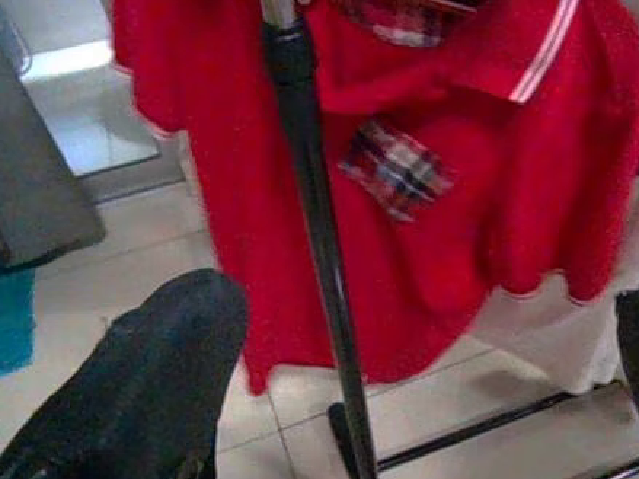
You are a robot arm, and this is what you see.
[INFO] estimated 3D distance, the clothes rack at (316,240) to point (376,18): 15.2cm.
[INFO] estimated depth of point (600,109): 35.2cm.
